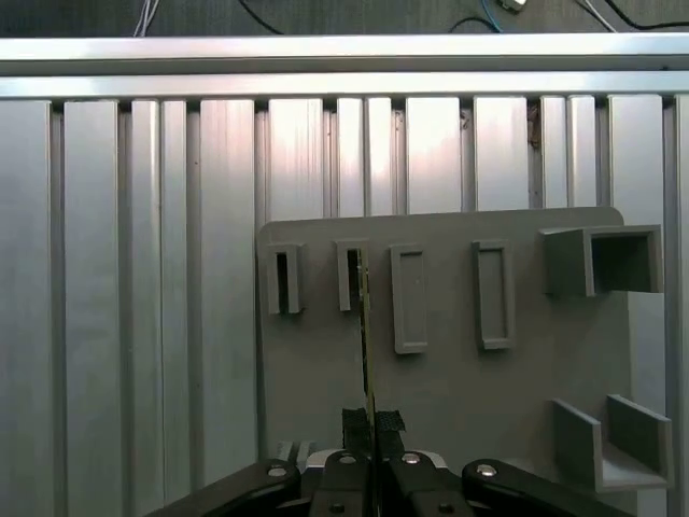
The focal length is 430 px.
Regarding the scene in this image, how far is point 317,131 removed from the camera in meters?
0.247

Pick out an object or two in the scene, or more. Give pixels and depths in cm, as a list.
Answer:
- rectangular holders [491, 293]: 22.9 cm

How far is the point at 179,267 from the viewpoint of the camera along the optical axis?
24.6cm

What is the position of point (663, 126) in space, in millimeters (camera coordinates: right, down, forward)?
(190, -82, 250)

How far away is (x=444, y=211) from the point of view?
24.5 centimetres

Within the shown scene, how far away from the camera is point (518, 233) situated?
0.239 metres

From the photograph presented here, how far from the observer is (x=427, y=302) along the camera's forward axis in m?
0.238

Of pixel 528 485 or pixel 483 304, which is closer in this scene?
pixel 528 485

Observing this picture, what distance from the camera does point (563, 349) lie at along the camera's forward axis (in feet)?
0.781

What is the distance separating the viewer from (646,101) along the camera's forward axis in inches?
9.70

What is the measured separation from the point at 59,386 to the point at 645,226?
323 mm

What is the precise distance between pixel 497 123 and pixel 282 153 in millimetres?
126

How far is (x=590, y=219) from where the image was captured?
239 mm

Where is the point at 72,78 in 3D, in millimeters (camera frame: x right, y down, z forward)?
(-158, -109, 246)

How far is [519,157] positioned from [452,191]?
0.044 m

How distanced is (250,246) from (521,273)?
0.154m

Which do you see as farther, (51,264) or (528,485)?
(51,264)
